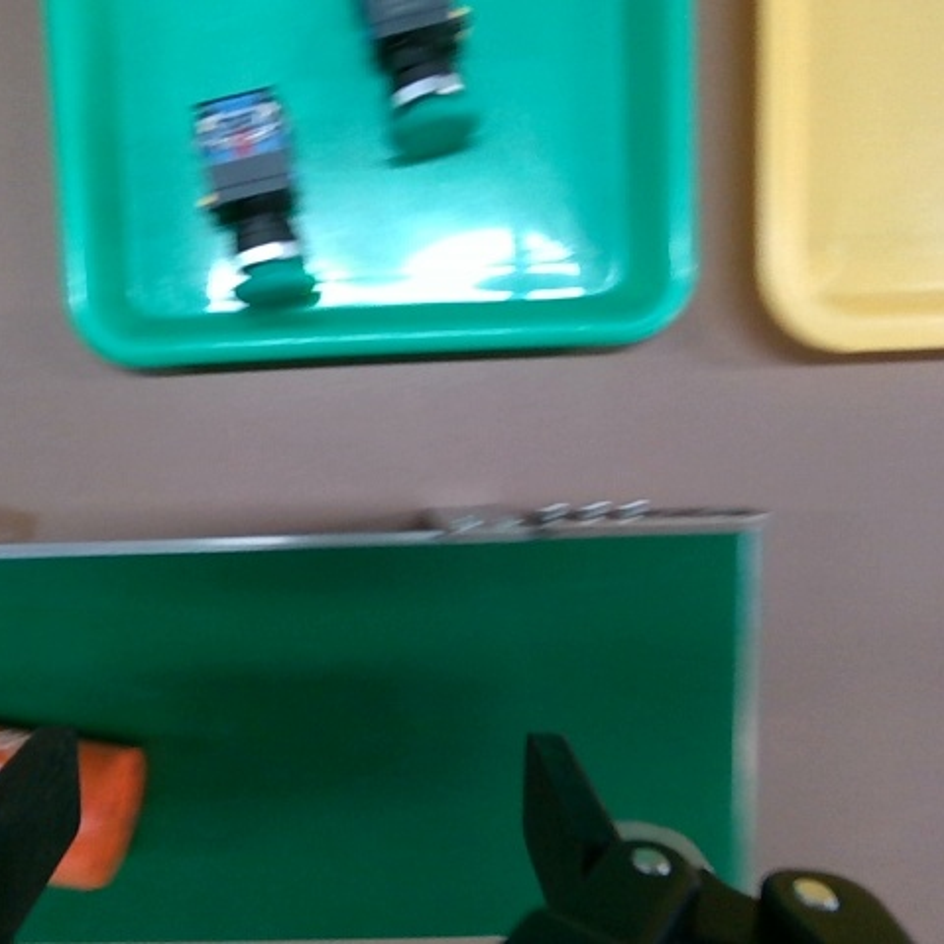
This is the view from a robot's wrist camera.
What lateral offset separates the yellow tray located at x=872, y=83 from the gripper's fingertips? Right 22.6 cm.
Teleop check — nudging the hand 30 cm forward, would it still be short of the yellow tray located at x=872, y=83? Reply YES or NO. NO.
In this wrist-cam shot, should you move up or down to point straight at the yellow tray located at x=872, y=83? Up.
